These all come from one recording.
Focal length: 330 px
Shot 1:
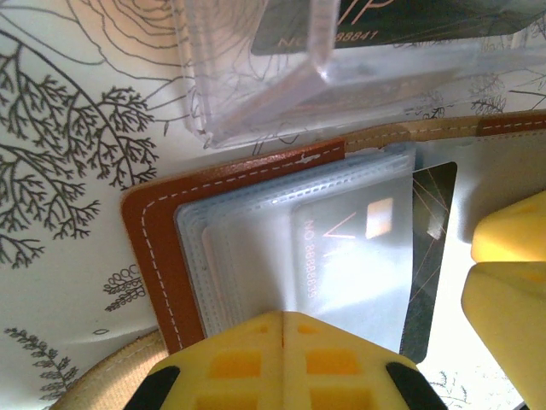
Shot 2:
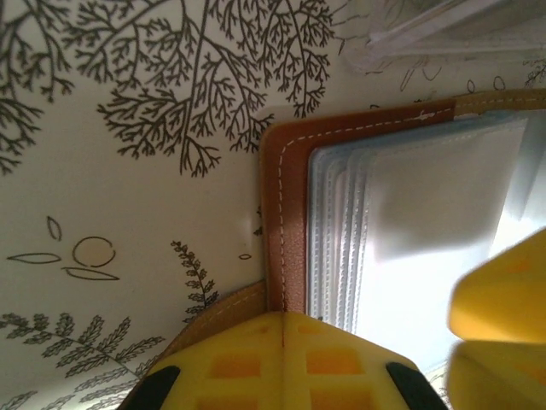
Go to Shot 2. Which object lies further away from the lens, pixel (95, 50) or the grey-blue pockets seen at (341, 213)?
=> The grey-blue pockets seen at (341, 213)
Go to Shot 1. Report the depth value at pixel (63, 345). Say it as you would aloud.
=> Eight centimetres
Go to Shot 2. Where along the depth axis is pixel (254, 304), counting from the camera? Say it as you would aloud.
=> Nine centimetres
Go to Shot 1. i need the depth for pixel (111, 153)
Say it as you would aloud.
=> Seven centimetres
